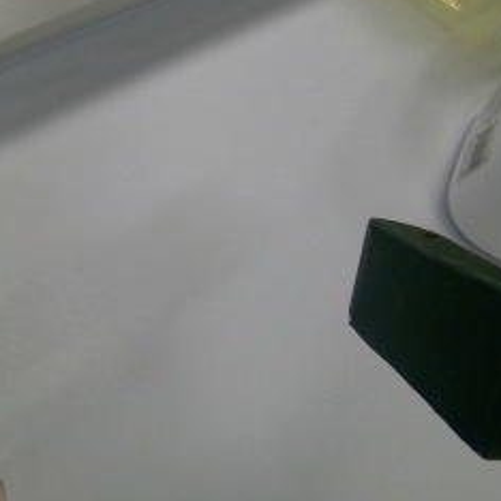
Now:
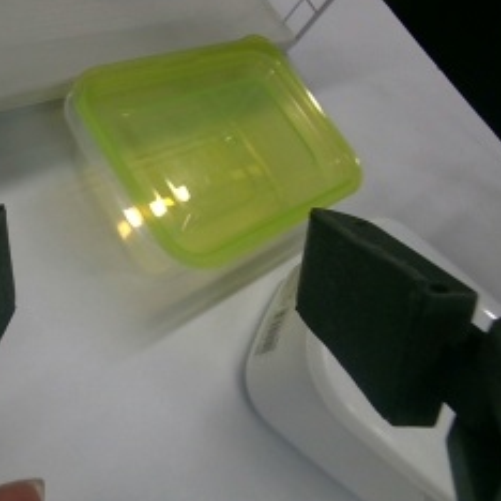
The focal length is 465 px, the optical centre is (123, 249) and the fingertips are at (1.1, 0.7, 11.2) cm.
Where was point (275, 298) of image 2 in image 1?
[476, 121]
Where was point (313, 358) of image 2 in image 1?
out of view
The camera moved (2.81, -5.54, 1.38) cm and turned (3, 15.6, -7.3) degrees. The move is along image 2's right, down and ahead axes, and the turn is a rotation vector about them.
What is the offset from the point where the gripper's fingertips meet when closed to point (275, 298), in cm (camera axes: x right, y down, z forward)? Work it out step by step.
In image 1: (476, 121)
Lens distortion: small
With the camera's turn undone = (476, 121) rotated by (-3, -15.6, 7.3) degrees = (314, 195)
Shift in y = 195 - 298 = -103 px
Pixels from centre = 195 - 249 = -54 px
Depth = (focal length * move down - pixels from centre * move ahead) / shift = (465 * (-5.54) - (-54) * 1.38) / (-103) = (-2576.1 - (-74.52)) / (-103) = -2501.58 / (-103) = 24.3 cm
Right of the camera = (x - centre x) * depth / focal length = (275 - 123) * 24.3 / 465 = 7.9 cm
Down from the camera = (y - centre y) * depth / focal length = (298 - 249) * 24.3 / 465 = 2.6 cm
Offset = (right, down, depth) - fingertips = (7.9, 2.6, 24.3) - (1.1, 0.7, 11.2) = (6.8, 1.9, 13.1) cm
Would the fingertips close on that exact spot? no
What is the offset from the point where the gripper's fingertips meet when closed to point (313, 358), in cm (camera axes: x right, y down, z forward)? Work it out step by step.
In image 1: out of view, so can't triangulate
Estimated depth ≈ 17.8 cm
Right of the camera = (x - centre x) * depth / focal length = (313 - 123) * 17.8 / 465 = 7.3 cm
Down from the camera = (y - centre y) * depth / focal length = (358 - 249) * 17.8 / 465 = 4.2 cm
Offset = (right, down, depth) - fingertips = (7.3, 4.2, 17.8) - (1.1, 0.7, 11.2) = (6.2, 3.5, 6.6) cm
Would the fingertips close on that exact spot? no
